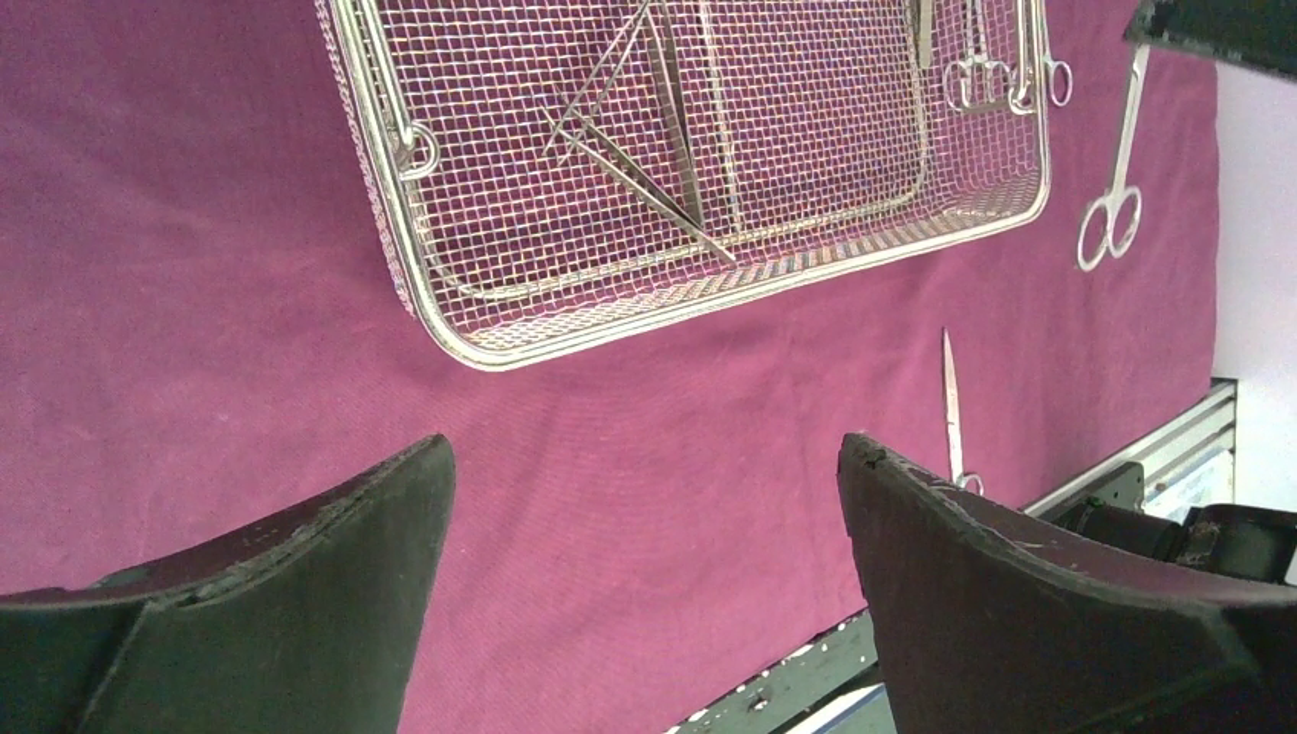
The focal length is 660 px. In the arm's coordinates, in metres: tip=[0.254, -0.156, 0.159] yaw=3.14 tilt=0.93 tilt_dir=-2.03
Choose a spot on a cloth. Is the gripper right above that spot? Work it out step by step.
Cloth: at (222, 370)
Spot straight below the gripper: (470, 389)
Error right in the image: about -0.089 m
Error up in the image: about 0.012 m
Image right, in the arm's axes = (cos(yaw), sin(yaw)) = (cos(3.14), sin(3.14)) = (-1.000, 0.002)
Image up, in the arm's axes = (-sin(yaw), cos(yaw)) = (-0.002, -1.000)
Move = error right * image right + error up * image up = -0.089 * (-1.000, 0.002) + 0.012 * (-0.002, -1.000) = (0.089, -0.012) m
Target = tip + move = (0.254, -0.156) + (0.089, -0.012) = (0.343, -0.168) m
Length of the move = sqrt(0.089^2 + (-0.012)^2) = 0.090 m
Lined up (within 0.02 m)? 0.090 >= 0.02, so no
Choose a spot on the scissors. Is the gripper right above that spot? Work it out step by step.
Scissors: at (956, 462)
Spot straight below the gripper: (470, 389)
Error right in the image: about 0.332 m
Error up in the image: about -0.071 m
Image right, in the arm's axes = (cos(yaw), sin(yaw)) = (cos(3.14), sin(3.14)) = (-1.000, 0.002)
Image up, in the arm's axes = (-sin(yaw), cos(yaw)) = (-0.002, -1.000)
Move = error right * image right + error up * image up = 0.332 * (-1.000, 0.002) + (-0.071) * (-0.002, -1.000) = (-0.332, 0.072) m
Target = tip + move = (0.254, -0.156) + (-0.332, 0.072) = (-0.078, -0.084) m
Length of the move = sqrt((-0.332)^2 + 0.072^2) = 0.340 m
Lined up (within 0.02 m)? 0.340 >= 0.02, so no
